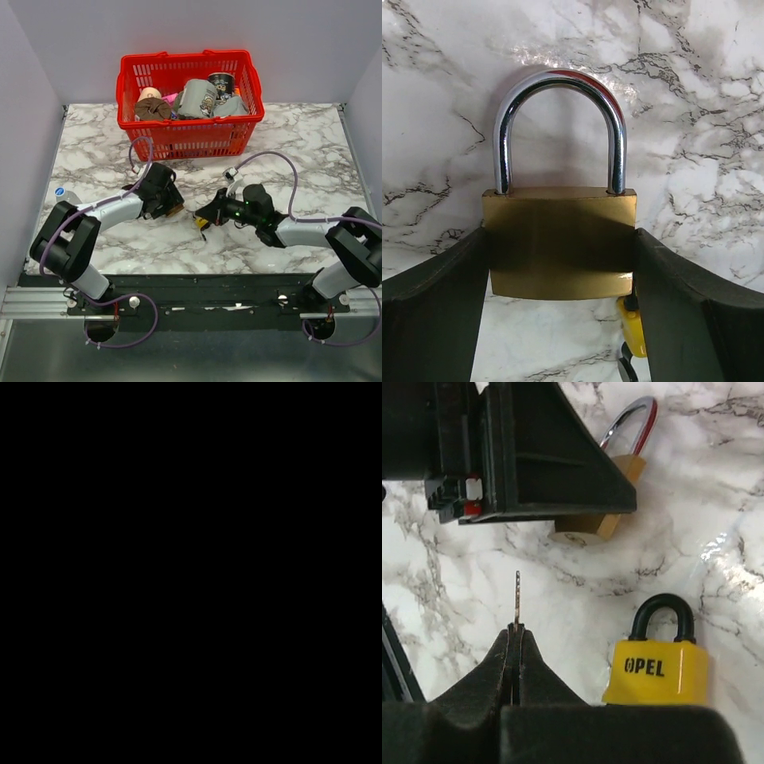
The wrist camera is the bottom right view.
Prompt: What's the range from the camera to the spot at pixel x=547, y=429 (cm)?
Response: 17.7 cm, roughly.

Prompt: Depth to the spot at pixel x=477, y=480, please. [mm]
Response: It's roughly 163 mm from the lens.

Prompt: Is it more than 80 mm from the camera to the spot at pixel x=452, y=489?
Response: Yes.

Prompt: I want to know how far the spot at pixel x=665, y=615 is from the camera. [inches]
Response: Roughly 8.5 in.

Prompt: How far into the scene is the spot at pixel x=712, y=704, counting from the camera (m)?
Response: It's roughly 0.190 m from the lens.

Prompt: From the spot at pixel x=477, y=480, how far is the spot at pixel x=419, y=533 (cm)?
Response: I'd say 26.6 cm.

